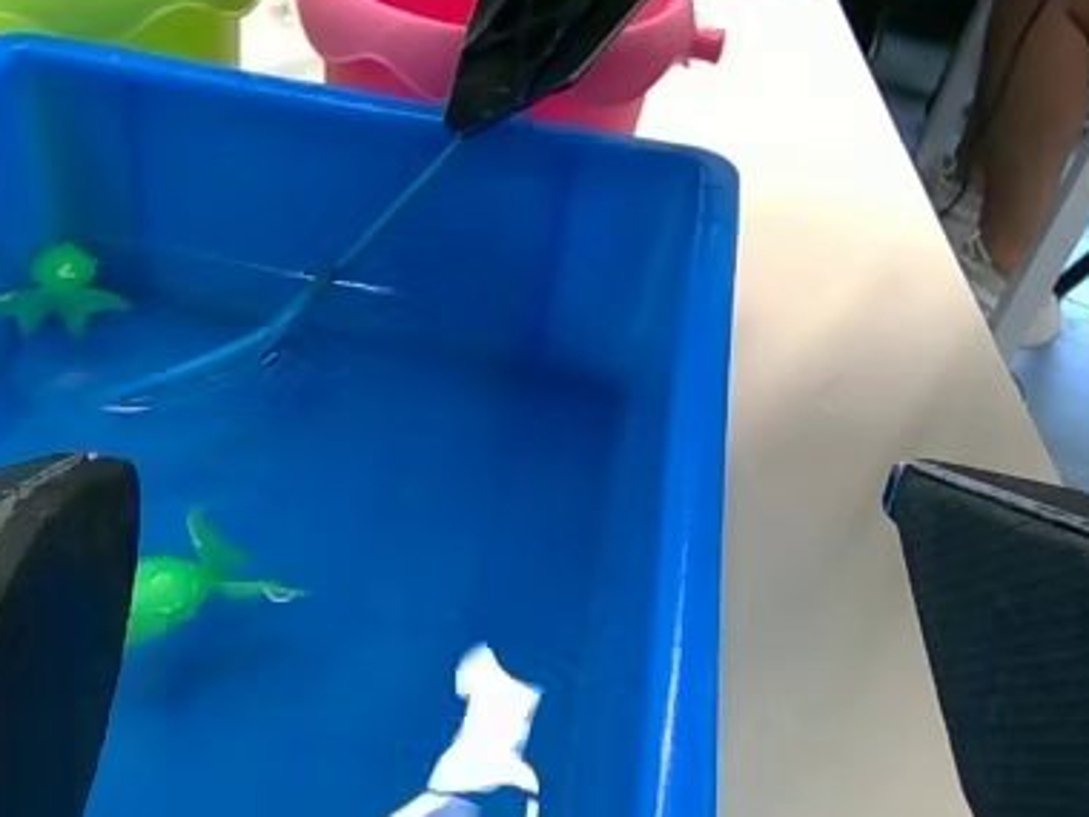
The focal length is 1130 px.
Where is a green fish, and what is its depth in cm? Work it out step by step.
Position in the image: (61, 290)
Edge pixels: (26, 334), (97, 267)
Apparent size = √((97 - 26)² + (334 - 267)²) = 98 px
True size ≈ 2.6 cm
Depth = focal length · true size / apparent size = 1130 · 2.6 / 98 = 30.0 cm
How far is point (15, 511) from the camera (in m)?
0.073
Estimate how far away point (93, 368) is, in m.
0.290
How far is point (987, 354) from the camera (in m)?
0.370
